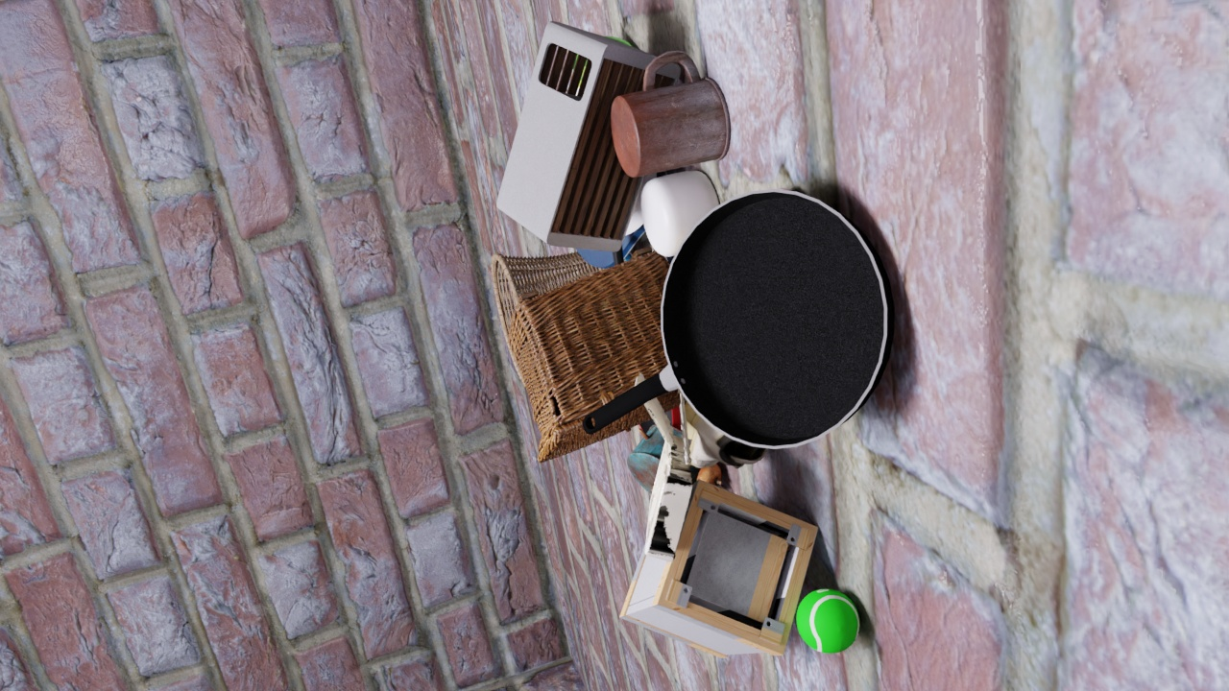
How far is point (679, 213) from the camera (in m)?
1.009
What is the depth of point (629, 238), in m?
1.225
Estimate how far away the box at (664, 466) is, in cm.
94.9
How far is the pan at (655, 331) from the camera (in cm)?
128.3
